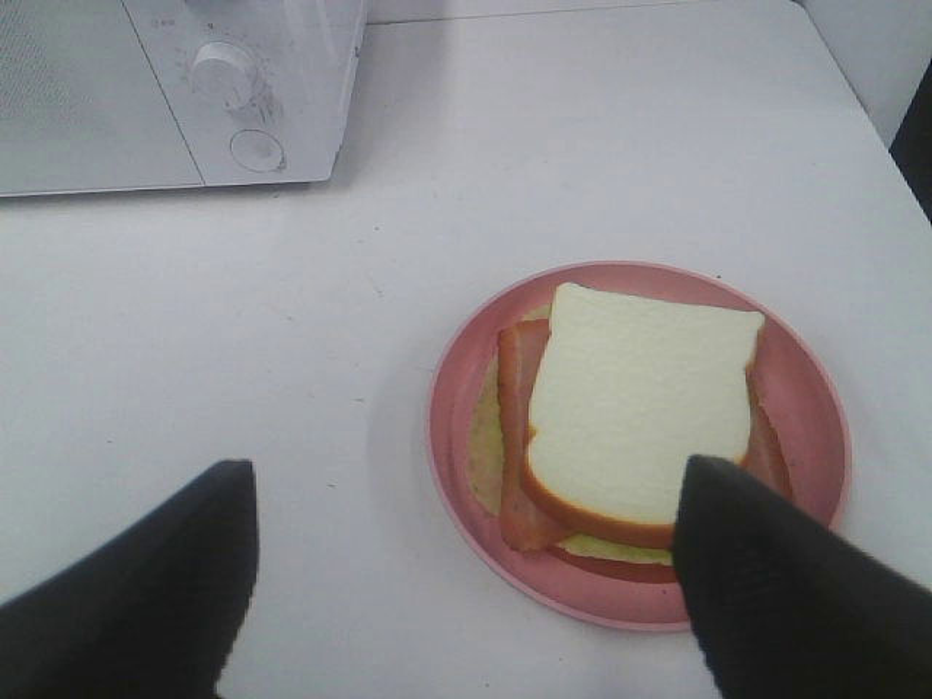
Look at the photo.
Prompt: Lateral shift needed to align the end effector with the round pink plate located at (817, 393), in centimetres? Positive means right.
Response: 18.7

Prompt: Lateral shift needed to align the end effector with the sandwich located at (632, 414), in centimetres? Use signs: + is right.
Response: 8.3

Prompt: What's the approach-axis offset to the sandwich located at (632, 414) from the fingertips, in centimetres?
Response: 20.3

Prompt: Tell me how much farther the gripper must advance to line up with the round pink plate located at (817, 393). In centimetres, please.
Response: 23.6

